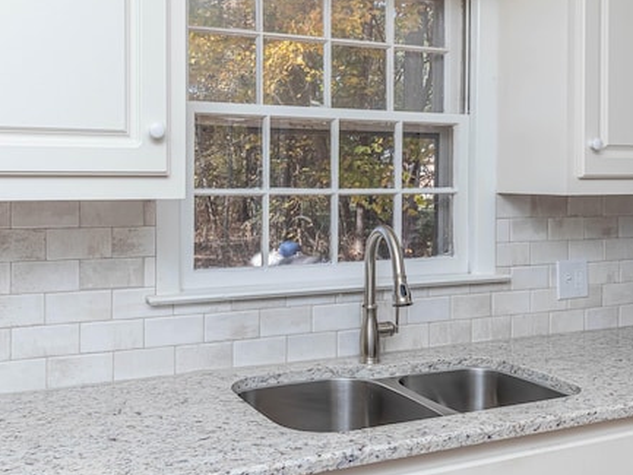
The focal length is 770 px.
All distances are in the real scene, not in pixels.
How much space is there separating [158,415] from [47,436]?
214 mm

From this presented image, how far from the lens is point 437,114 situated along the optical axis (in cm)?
219

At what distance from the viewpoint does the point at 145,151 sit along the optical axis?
1465mm

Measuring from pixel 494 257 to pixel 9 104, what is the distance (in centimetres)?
142

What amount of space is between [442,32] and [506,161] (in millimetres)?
421

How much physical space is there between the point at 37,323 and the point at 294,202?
71 centimetres

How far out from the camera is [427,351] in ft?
6.89

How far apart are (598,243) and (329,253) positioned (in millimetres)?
905

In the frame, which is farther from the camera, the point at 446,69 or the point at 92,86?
the point at 446,69

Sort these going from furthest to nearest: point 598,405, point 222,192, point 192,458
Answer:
point 222,192 → point 598,405 → point 192,458

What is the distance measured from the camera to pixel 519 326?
2282mm

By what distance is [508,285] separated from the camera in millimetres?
2258

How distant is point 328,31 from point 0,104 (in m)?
0.96

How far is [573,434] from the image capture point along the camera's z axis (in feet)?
5.14

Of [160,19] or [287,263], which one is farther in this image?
[287,263]

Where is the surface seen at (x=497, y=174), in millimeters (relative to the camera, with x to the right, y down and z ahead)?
(530, -184, 2227)

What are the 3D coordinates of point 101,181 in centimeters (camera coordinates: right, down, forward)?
(-41, -11, 145)

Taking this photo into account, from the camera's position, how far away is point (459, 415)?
59.8 inches

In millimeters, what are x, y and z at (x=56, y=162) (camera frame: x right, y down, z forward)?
(-474, -136, 1395)

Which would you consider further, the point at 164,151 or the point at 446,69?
the point at 446,69

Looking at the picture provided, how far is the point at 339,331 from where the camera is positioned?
2.03 meters

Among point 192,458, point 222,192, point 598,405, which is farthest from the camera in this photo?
point 222,192

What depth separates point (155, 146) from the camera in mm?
1472
